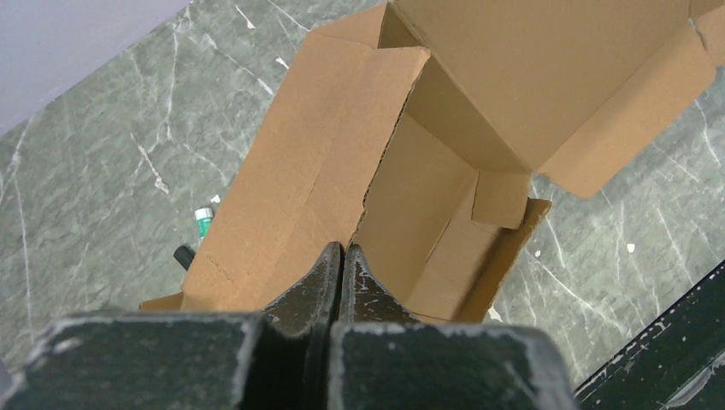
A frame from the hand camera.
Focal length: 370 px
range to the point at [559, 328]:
41.3 cm.
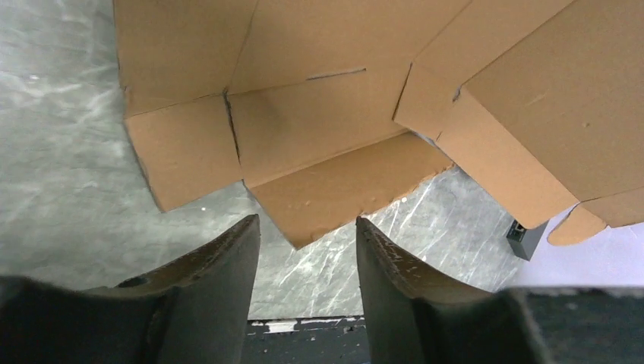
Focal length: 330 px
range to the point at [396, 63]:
26.8 cm.
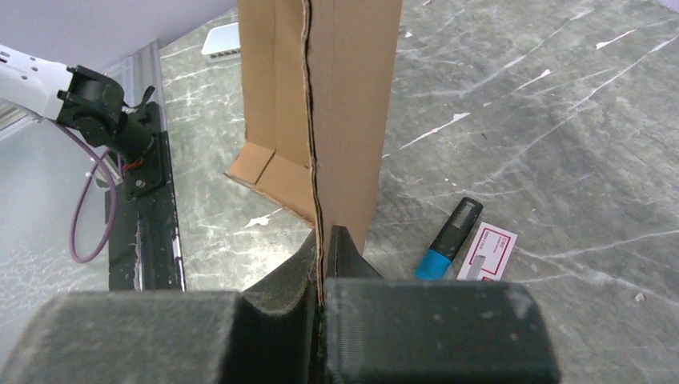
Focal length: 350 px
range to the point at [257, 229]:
46.2 cm.
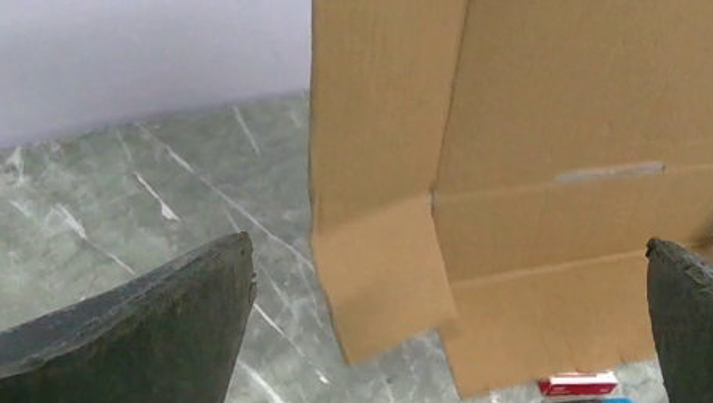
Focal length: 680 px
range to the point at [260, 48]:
60.3 cm.
